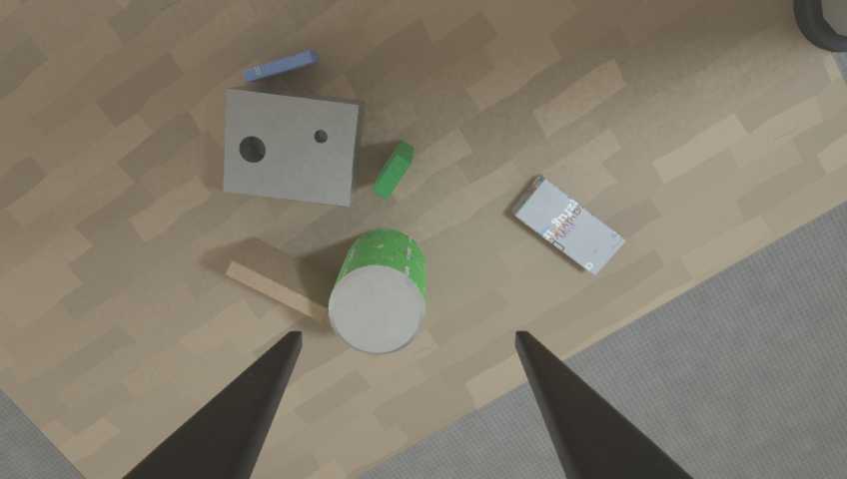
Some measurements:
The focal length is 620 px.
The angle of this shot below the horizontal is 73°.
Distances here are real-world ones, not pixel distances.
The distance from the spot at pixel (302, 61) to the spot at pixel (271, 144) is 3 inches.
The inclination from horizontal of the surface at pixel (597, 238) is 0°.
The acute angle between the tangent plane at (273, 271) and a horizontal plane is 90°.
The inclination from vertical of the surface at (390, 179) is 90°.
